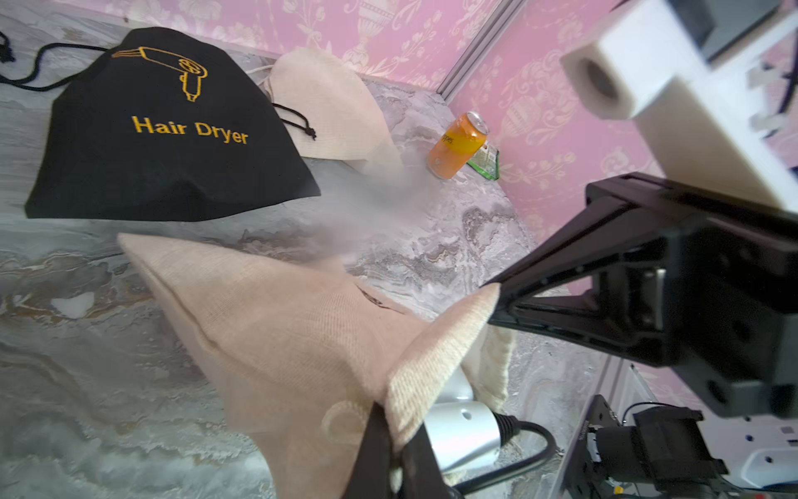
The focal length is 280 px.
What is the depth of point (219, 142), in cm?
25.7
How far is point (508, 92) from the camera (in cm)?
71.3
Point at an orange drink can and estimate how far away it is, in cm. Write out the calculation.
Position in the image: (464, 137)
Edges: (444, 133), (470, 157)
Size in the image = √((470 − 444)² + (157 − 133)²) = 35 px
Real size ≈ 6.3 cm
Distance = focal length × real size ÷ size in the image = 280 × 6.3 ÷ 35 = 50.4 cm
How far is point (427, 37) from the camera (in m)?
0.635
